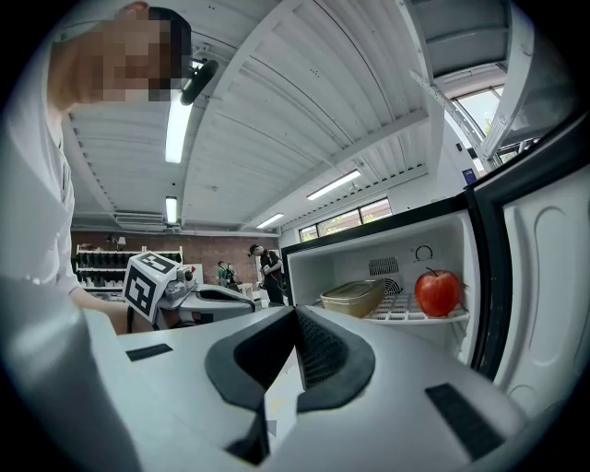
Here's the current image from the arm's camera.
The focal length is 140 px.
How far into the scene is pixel (253,154), counting from the camera? (Unit: m) Leave out the unit.

1.9

Could you check which is nearer to the camera, pixel (207,245) or pixel (282,123)?

pixel (282,123)

Camera-to-pixel (298,136) range? (Unit: m) Leave out the unit.

1.7

Depth estimate for pixel (415,303), please. (Unit: m) Leave out the unit.

0.2

what depth is pixel (297,184) at
(Unit: m) Leave out the unit.

2.8

How far off is pixel (261,117) from whoever took this picture? (Unit: m) Leave out the unit.

1.3

